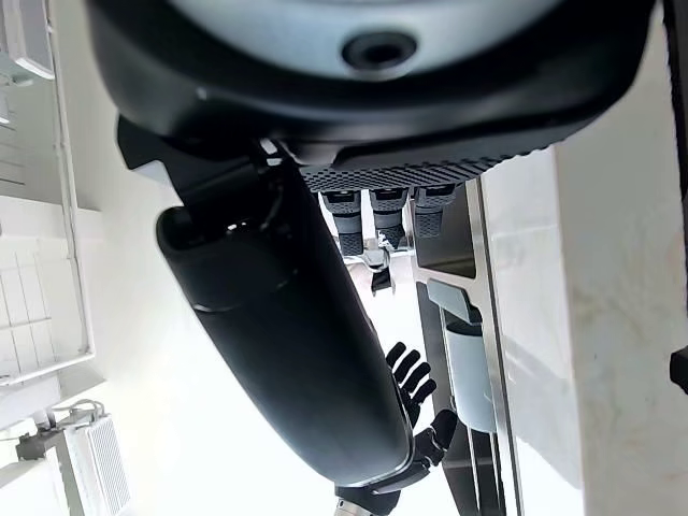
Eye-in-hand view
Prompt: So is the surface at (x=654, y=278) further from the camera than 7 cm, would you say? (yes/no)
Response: yes

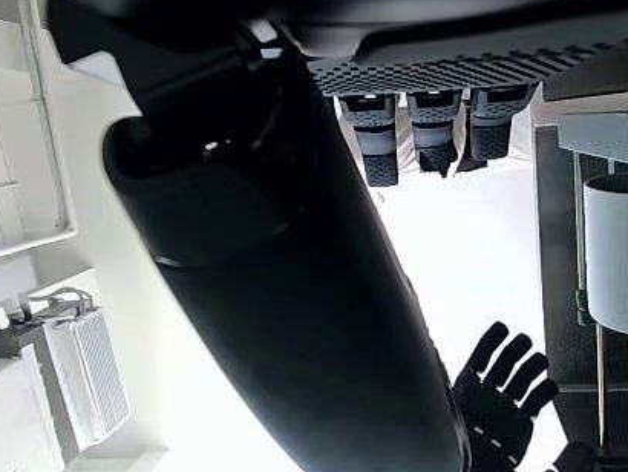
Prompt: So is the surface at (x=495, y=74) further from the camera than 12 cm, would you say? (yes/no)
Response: no

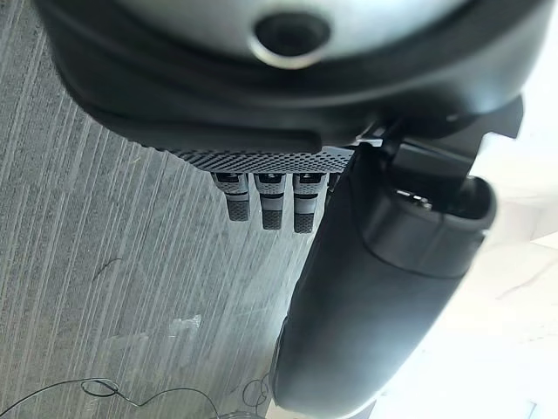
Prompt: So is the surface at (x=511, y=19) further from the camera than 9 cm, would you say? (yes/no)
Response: no

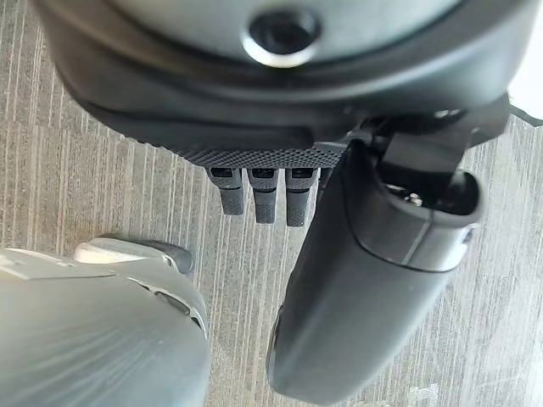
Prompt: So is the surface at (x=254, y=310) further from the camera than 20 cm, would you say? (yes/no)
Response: yes

